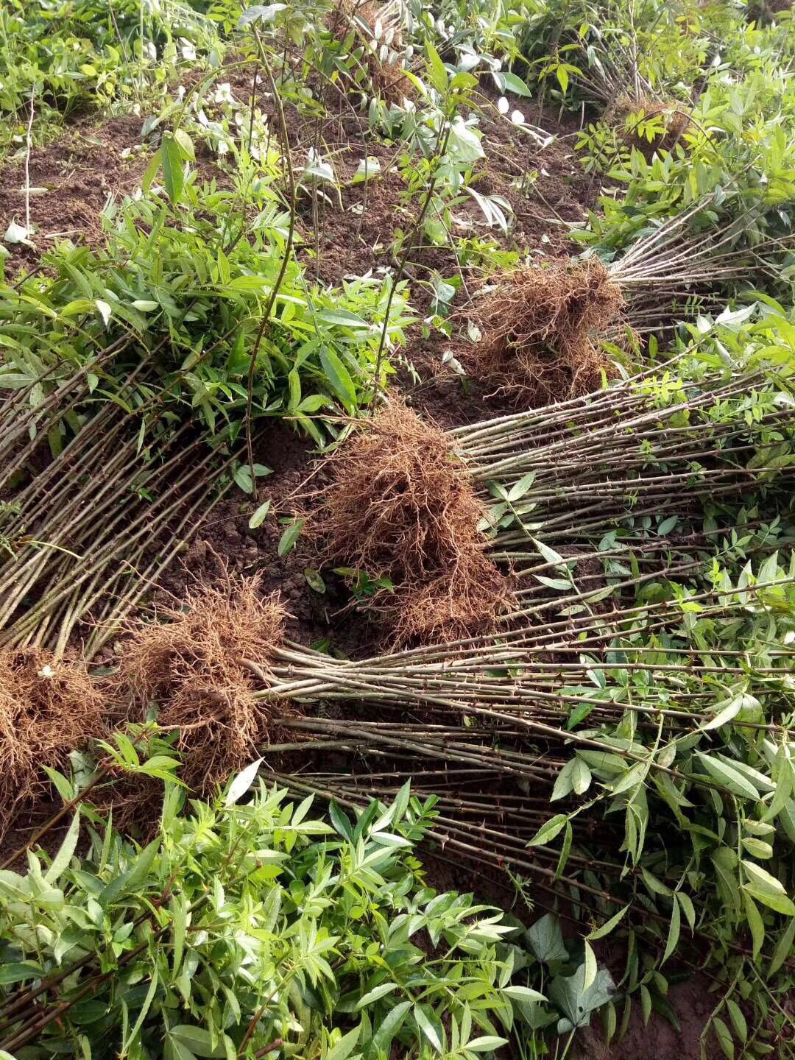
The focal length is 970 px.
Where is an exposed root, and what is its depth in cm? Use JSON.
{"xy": [412, 528], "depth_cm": 119.9}
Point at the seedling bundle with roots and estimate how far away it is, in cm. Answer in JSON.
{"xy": [596, 306], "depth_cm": 148.9}
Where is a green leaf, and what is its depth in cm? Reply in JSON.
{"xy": [65, 850], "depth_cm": 89.4}
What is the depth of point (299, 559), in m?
1.259
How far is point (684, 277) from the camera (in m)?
1.655
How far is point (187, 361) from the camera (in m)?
1.267
